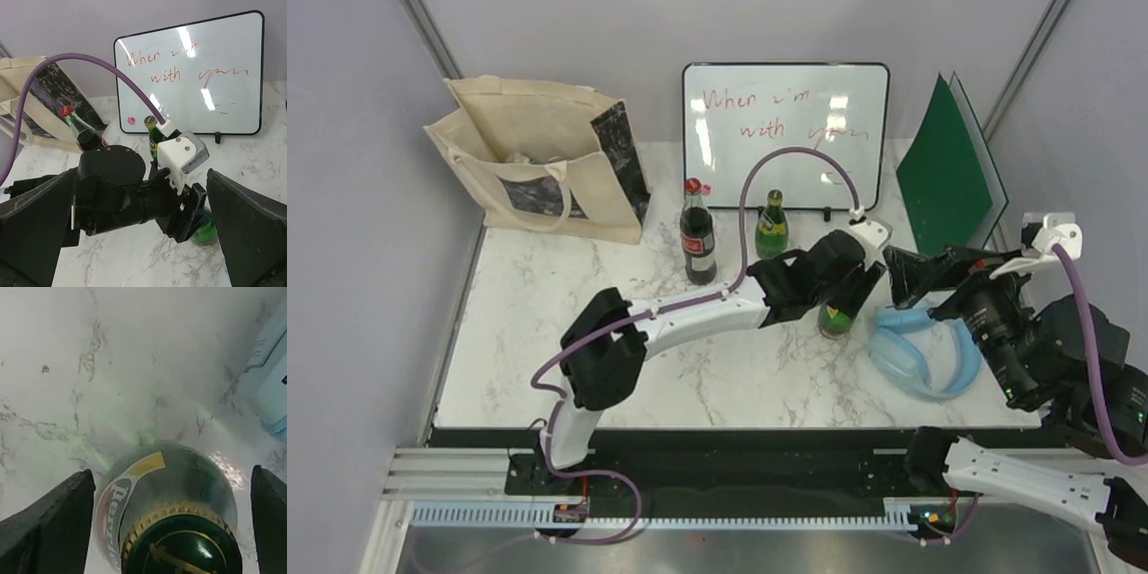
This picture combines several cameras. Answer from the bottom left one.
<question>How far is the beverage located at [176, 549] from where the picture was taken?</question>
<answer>97 millimetres.</answer>
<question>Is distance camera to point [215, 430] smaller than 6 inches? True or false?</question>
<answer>False.</answer>
